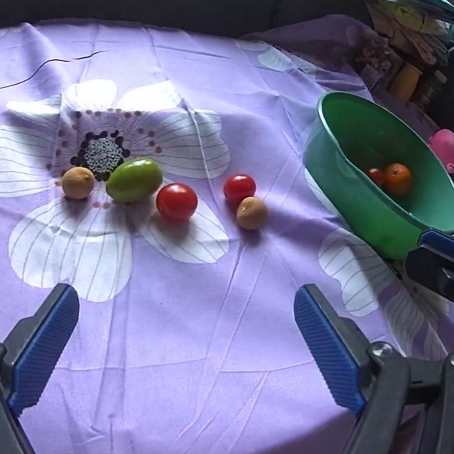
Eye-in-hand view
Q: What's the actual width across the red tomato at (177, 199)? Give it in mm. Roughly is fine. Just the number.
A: 32
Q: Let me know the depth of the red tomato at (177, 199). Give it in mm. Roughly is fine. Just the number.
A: 227
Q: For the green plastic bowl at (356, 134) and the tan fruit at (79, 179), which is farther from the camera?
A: green plastic bowl
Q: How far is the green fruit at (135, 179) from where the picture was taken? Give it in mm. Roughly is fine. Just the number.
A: 227
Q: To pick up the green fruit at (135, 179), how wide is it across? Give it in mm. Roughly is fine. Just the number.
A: 44
